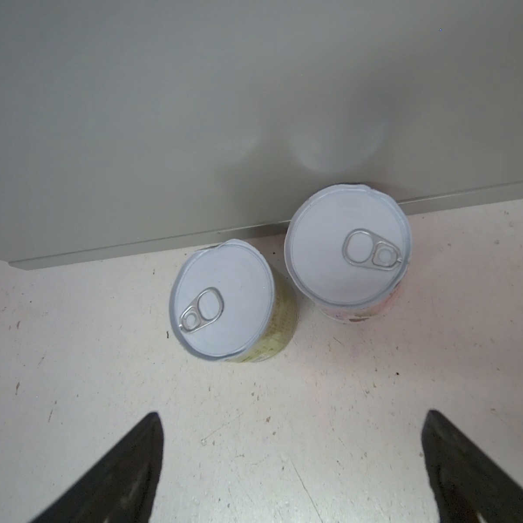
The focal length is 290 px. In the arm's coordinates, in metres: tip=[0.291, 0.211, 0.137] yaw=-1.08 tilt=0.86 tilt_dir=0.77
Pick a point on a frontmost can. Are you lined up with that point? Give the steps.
Frontmost can: at (233, 313)
Where the gripper would land, going straight down: (339, 399)
Offset right in the picture ≈ -0.055 m
Offset up in the picture ≈ 0.050 m
Picture right, in the arm's axes = (cos(yaw), sin(yaw)) = (cos(-1.08), sin(-1.08)) = (0.471, -0.882)
Picture up, in the arm's axes = (-sin(yaw), cos(yaw)) = (0.882, 0.471)
Move = offset right × picture right + offset up × picture up = -0.055 × (0.471, -0.882) + 0.050 × (0.882, 0.471) = (0.018, 0.072) m
Goal = tip + move = (0.291, 0.211) + (0.018, 0.072) = (0.309, 0.283) m
Length of the move = √(0.018² + 0.072²) = 0.074 m
Lined up (within 0.02 m)? 0.074 ≥ 0.02, so no
